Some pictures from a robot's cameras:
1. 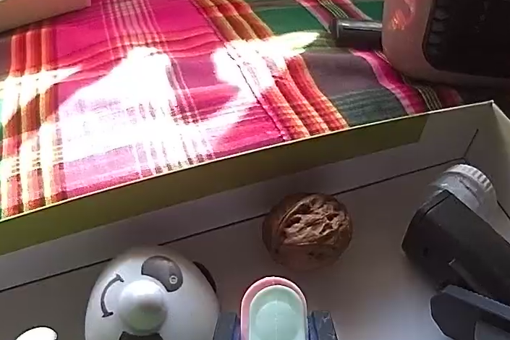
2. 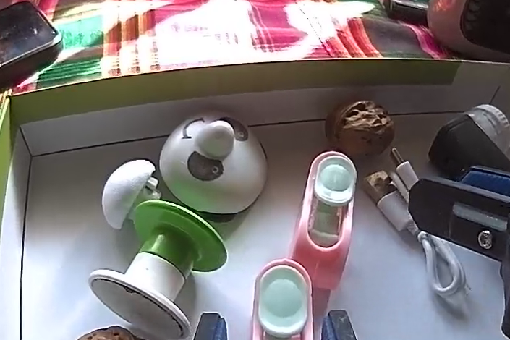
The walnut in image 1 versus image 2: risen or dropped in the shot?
dropped
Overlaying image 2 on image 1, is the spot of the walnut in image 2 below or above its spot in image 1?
above
